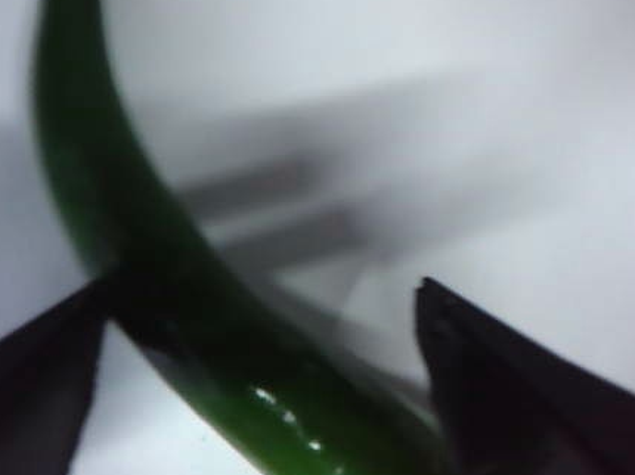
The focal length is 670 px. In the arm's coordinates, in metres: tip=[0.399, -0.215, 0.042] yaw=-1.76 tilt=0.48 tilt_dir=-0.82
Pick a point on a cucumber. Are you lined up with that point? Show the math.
Cucumber: pixel (174, 270)
Where the gripper would land: (260, 303)
Gap right in the picture ≈ -0.019 m
Gap up in the picture ≈ 0.009 m
Picture right, in the arm's axes = (cos(yaw), sin(yaw)) = (cos(-1.76), sin(-1.76)) = (-0.188, -0.982)
Picture up, in the arm's axes = (-sin(yaw), cos(yaw)) = (0.982, -0.188)
Move = gap right * picture right + gap up * picture up = -0.019 * (-0.188, -0.982) + 0.009 * (0.982, -0.188) = (0.012, 0.017) m
Target = tip + move = (0.399, -0.215) + (0.012, 0.017) = (0.411, -0.198) m
Distance to move = sqrt(0.012^2 + 0.017^2) = 0.021 m
Lined up (within 0.02 m)? 0.021 >= 0.02, so no
